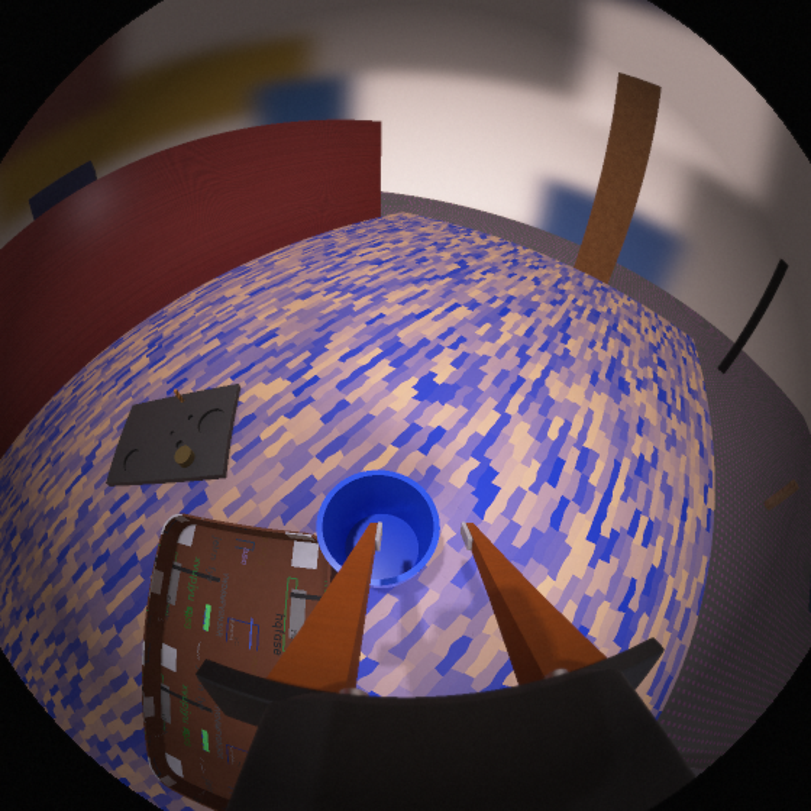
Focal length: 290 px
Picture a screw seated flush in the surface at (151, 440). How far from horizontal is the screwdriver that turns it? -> 90 deg
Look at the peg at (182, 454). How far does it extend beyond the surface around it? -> 0.9 cm
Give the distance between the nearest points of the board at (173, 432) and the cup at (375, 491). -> 12.8 cm
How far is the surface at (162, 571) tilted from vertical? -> 1 deg
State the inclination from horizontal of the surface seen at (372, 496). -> 87 deg
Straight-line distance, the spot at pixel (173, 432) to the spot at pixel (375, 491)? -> 25.3 cm
